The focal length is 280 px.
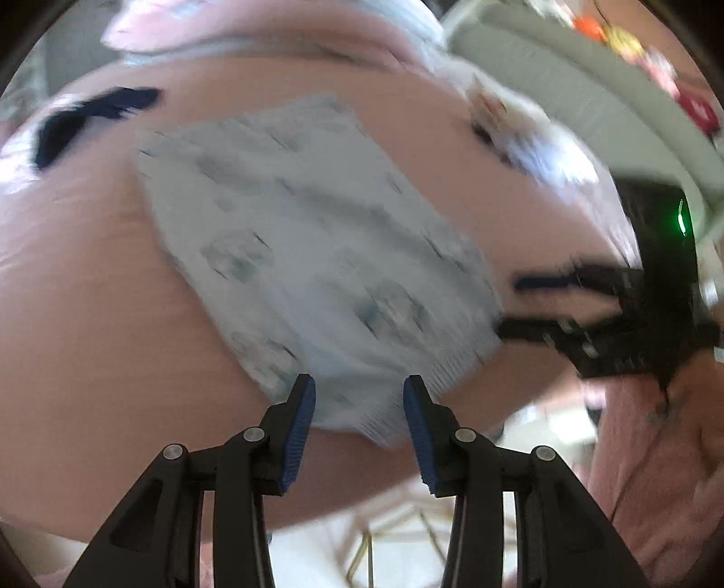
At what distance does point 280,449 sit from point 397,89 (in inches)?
27.39

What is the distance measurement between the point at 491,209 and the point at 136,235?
0.38m

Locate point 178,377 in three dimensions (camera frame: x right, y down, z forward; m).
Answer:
(-0.104, 0.040, 0.136)

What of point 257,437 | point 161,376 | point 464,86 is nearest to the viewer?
point 257,437

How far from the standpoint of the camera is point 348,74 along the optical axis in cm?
48.5

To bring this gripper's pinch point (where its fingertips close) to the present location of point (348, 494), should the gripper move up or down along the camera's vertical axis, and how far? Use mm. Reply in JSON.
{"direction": "down", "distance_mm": 68}

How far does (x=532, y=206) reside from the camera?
35.4cm

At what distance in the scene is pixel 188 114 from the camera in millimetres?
267

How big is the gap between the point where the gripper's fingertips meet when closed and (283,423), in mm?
53

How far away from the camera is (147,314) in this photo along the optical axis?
5.75 inches

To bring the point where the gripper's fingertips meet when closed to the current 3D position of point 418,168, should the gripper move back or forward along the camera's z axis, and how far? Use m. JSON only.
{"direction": "forward", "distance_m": 0.172}

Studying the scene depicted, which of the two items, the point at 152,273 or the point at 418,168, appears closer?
the point at 152,273

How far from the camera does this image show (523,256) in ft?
0.90

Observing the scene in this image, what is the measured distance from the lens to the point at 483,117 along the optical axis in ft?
1.33

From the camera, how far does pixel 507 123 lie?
38.2cm

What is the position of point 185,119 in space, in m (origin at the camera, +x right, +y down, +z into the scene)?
(-0.231, -0.255, 0.258)

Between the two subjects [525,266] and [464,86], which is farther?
[464,86]

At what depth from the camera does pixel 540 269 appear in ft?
0.90

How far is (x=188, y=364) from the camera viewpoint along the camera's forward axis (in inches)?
5.56

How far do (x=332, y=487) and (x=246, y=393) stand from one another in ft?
0.23

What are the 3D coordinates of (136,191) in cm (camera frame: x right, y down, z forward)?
(-21.1, -11.2, 18.7)

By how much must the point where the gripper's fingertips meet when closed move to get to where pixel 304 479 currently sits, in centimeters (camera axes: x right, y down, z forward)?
(-2.9, 5.8, 0.0)

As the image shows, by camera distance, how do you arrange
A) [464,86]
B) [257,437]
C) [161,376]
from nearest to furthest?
[257,437]
[161,376]
[464,86]

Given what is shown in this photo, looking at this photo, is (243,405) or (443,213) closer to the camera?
(243,405)

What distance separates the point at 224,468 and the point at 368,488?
0.10 m

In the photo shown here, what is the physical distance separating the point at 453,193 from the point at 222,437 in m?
0.32

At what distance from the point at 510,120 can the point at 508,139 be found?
0.137ft
